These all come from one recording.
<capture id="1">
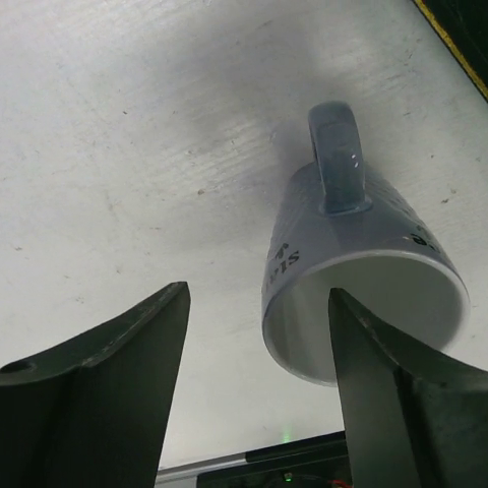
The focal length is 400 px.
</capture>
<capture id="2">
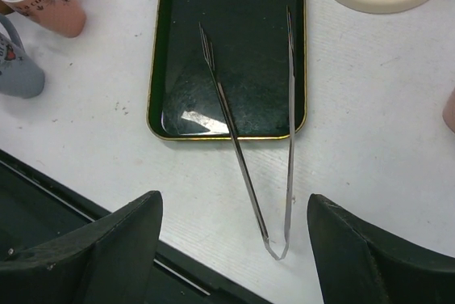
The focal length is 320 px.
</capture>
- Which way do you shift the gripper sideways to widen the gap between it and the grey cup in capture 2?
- Right.
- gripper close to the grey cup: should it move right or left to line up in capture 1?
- Right.
